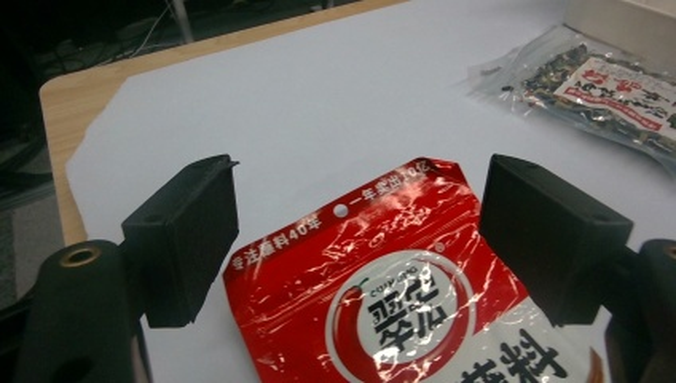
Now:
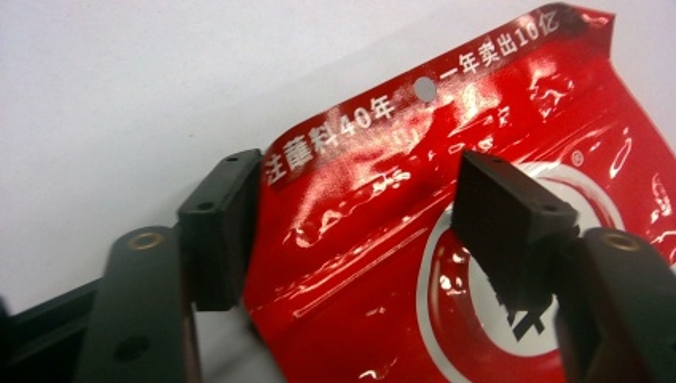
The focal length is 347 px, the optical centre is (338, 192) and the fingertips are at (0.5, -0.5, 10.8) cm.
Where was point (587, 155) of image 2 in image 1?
[447, 245]
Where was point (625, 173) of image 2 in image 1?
[474, 256]
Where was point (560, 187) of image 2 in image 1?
[427, 265]
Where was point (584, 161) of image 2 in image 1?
[445, 249]
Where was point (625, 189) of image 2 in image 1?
[473, 266]
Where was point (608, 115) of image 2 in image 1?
[462, 220]
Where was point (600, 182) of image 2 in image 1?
[456, 262]
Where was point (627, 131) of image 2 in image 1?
[475, 230]
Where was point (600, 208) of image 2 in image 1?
[455, 278]
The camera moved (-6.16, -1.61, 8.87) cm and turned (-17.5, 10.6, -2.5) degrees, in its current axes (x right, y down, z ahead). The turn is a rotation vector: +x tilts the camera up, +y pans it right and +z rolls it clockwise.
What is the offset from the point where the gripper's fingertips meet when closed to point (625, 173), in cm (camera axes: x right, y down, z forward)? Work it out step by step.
In image 1: (474, 256)
Lens distortion: small
Without the rotation = (474, 256) rotated by (17.5, -10.6, 2.5) degrees = (402, 152)
Disparity in x = 402 - 625 = -223 px
Pixels from centre = 402 - 338 = 64 px
Depth = (focal length * move right - pixels from centre * move ahead) / disparity = (347 * (-6.16) - 64 * 8.87) / (-223) = (-2137.52 - 567.68) / (-223) = -2705.2 / (-223) = 12.1 cm
Right of the camera = (x - centre x) * depth / focal length = (625 - 338) * 12.1 / 347 = 10.0 cm
Down from the camera = (y - centre y) * depth / focal length = (173 - 192) * 12.1 / 347 = -0.7 cm
Offset = (right, down, depth) - fingertips = (10.0, -0.7, 12.1) - (0.5, -0.5, 10.8) = (9.5, -0.2, 1.3) cm
Between the fingers? no
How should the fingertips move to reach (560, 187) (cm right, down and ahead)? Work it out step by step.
In image 1: (427, 265)
Lens distortion: small
Without the rotation = (427, 265) rotated by (17.5, -10.6, 2.5) degrees = (359, 159)
Disparity in x = 359 - 560 = -201 px
Pixels from centre = 359 - 338 = 21 px
Depth = (focal length * move right - pixels from centre * move ahead) / disparity = (347 * (-6.16) - 21 * 8.87) / (-201) = (-2137.52 - 186.27) / (-201) = -2323.79 / (-201) = 11.6 cm
Right of the camera = (x - centre x) * depth / focal length = (560 - 338) * 11.6 / 347 = 7.4 cm
Down from the camera = (y - centre y) * depth / focal length = (187 - 192) * 11.6 / 347 = -0.2 cm
Offset = (right, down, depth) - fingertips = (7.4, -0.2, 11.6) - (0.5, -0.5, 10.8) = (6.9, 0.3, 0.8) cm
Between the fingers? no
